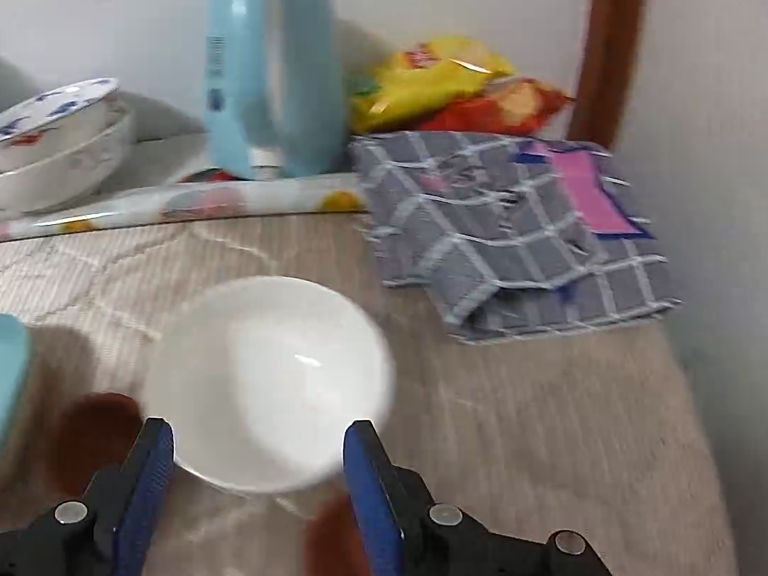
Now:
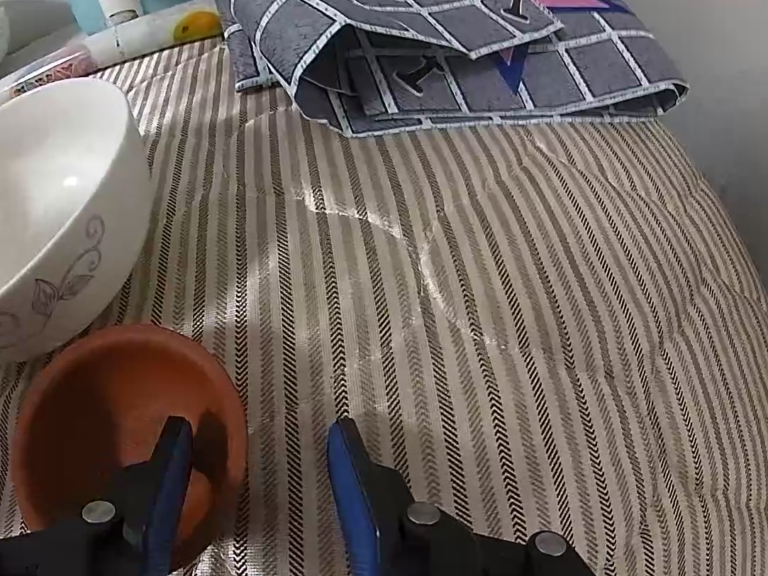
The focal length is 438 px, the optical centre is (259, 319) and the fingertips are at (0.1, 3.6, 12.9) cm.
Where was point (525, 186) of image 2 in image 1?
[564, 380]
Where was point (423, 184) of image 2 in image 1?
[507, 380]
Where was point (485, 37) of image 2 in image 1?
[556, 267]
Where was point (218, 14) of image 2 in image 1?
[360, 201]
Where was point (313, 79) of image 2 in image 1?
[463, 314]
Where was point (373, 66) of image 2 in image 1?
[492, 299]
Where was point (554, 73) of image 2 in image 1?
[595, 292]
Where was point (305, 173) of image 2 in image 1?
[437, 368]
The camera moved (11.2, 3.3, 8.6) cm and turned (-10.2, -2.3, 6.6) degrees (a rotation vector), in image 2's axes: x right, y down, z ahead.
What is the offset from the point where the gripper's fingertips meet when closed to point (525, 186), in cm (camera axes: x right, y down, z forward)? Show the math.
Same point in image 1: (564, 380)
Lens distortion: too large to triangulate
Depth ≈ 15.7 cm
Right of the camera ≈ 11.5 cm
Down from the camera ≈ -5.7 cm
From the fingertips = (right, down, depth) − fingertips = (11.5, -5.7, 15.7) − (0.1, 3.6, 12.9) = (11.4, -9.3, 2.8) cm
Would closing now pinch that exact spot? no
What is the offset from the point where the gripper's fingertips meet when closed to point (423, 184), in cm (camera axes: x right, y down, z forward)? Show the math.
Same point in image 1: (507, 380)
Lens distortion: too large to triangulate
Depth ≈ 16.6 cm
Right of the camera ≈ 6.8 cm
Down from the camera ≈ -5.6 cm
From the fingertips = (right, down, depth) − fingertips = (6.8, -5.6, 16.6) − (0.1, 3.6, 12.9) = (6.7, -9.2, 3.7) cm
Would closing now pinch that exact spot? no
